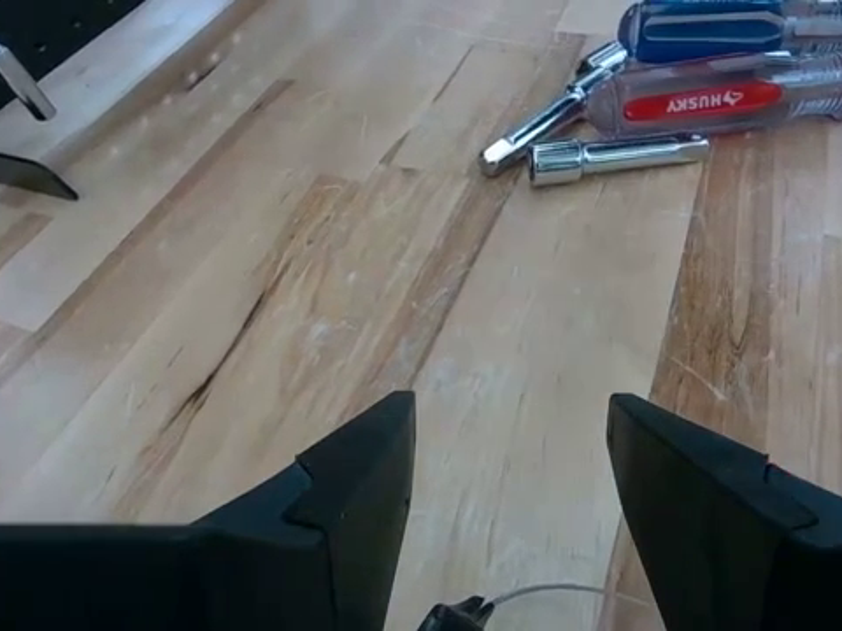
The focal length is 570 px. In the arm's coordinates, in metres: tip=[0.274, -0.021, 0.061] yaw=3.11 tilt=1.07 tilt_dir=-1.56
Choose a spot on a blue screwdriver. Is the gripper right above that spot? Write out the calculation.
Blue screwdriver: pixel (674, 32)
Going straight down, the gripper lands at: (514, 529)
Error right in the picture ≈ 0.079 m
Error up in the picture ≈ 0.191 m
Picture right, in the arm's axes = (cos(yaw), sin(yaw)) = (cos(3.11), sin(3.11)) = (-1.000, 0.032)
Picture up, in the arm's axes = (-sin(yaw), cos(yaw)) = (-0.032, -1.000)
Move = error right * picture right + error up * picture up = 0.079 * (-1.000, 0.032) + 0.191 * (-0.032, -1.000) = (-0.085, -0.188) m
Target = tip + move = (0.274, -0.021) + (-0.085, -0.188) = (0.189, -0.209) m
Length of the move = sqrt((-0.085)^2 + (-0.188)^2) = 0.206 m
Lined up (within 0.02 m)? 0.206 >= 0.02, so no
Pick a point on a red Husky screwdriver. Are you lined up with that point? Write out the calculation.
Red Husky screwdriver: pixel (721, 95)
Going straight down, the gripper lands at: (514, 529)
Error right in the picture ≈ 0.089 m
Error up in the picture ≈ 0.150 m
Picture right, in the arm's axes = (cos(yaw), sin(yaw)) = (cos(3.11), sin(3.11)) = (-1.000, 0.032)
Picture up, in the arm's axes = (-sin(yaw), cos(yaw)) = (-0.032, -1.000)
Move = error right * picture right + error up * picture up = 0.089 * (-1.000, 0.032) + 0.150 * (-0.032, -1.000) = (-0.094, -0.147) m
Target = tip + move = (0.274, -0.021) + (-0.094, -0.147) = (0.180, -0.168) m
Length of the move = sqrt((-0.094)^2 + (-0.147)^2) = 0.174 m
Lined up (within 0.02 m)? 0.174 >= 0.02, so no
